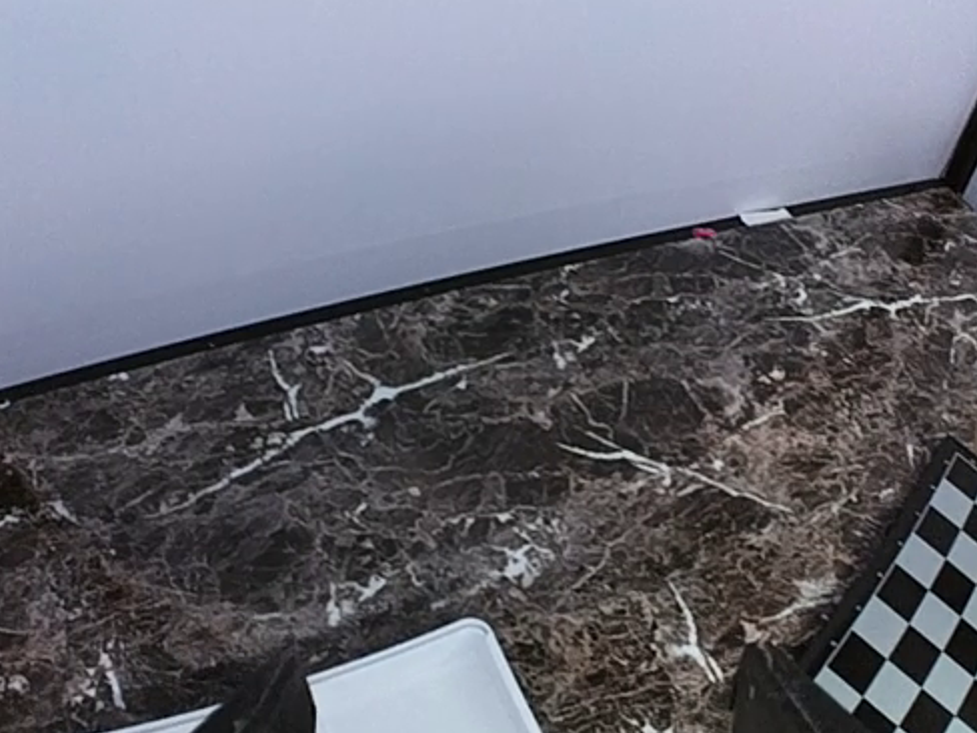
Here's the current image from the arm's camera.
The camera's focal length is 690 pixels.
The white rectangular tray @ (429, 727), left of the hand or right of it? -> With the gripper as reference, the white rectangular tray @ (429, 727) sits to the left.
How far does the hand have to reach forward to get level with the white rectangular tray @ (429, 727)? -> Along the gripper's pointing direction, the white rectangular tray @ (429, 727) lies ahead of the fingertips by 0.152 meters.
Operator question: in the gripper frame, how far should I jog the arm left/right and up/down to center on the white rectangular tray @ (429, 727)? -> The in-plane displacement from the gripper axis to the white rectangular tray @ (429, 727) amounts to 0.046 meters left and 0.245 meters down.
